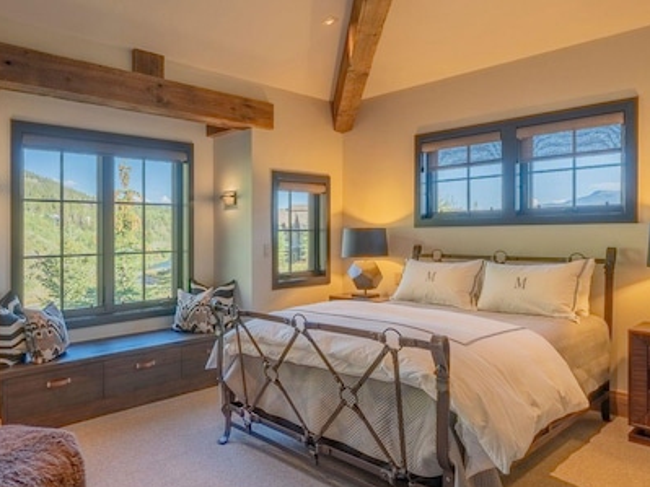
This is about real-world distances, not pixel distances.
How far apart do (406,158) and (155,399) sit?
11.0ft

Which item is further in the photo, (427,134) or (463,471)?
(427,134)

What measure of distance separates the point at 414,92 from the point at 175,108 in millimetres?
2397

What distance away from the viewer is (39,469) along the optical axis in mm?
2107

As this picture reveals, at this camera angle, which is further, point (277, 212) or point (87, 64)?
point (277, 212)

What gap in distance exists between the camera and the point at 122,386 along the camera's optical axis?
4.07 meters

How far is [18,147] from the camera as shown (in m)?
4.06

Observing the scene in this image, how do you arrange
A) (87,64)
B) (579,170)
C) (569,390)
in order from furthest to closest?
(579,170), (87,64), (569,390)

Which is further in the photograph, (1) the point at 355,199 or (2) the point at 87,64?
(1) the point at 355,199

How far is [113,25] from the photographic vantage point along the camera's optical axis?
157 inches

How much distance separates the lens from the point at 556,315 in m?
3.97

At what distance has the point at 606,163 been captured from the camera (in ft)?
14.8

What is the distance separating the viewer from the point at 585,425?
4.07m

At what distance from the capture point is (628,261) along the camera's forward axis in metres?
4.30

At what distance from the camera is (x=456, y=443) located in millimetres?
2323

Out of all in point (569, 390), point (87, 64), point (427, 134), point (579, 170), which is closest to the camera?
point (569, 390)

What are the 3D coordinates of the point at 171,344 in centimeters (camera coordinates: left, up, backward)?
(131, -86, -445)

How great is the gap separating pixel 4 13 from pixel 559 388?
405 centimetres

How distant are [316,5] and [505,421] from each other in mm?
3691

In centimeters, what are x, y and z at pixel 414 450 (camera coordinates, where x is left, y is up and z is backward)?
(-41, -96, -247)

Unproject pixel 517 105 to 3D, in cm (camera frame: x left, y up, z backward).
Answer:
(-160, 114, -493)

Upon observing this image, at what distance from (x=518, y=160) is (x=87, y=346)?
3938 mm

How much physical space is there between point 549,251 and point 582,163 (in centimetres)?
72
